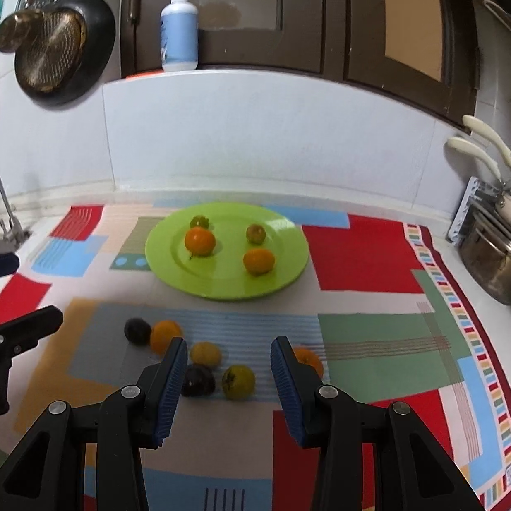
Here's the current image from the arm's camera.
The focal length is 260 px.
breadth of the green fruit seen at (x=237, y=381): 2.6 centimetres.
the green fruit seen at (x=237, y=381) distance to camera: 18.5 centimetres.
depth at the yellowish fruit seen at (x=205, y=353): 20.7 centimetres.
